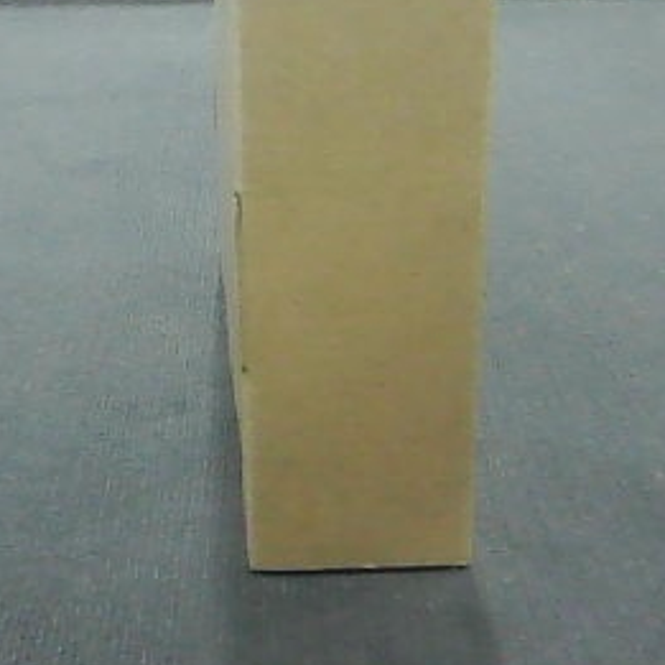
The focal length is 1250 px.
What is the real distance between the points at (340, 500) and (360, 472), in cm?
0.9
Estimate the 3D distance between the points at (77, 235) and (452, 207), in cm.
31.7
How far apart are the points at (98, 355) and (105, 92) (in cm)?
38.3
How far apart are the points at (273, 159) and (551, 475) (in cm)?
14.5
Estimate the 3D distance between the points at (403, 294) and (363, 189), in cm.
2.6
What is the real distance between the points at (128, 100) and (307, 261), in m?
0.518
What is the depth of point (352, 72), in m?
0.260
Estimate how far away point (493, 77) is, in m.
0.261
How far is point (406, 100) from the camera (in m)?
0.261
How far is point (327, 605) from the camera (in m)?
0.304
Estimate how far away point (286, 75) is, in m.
0.261
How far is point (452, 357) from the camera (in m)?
0.284
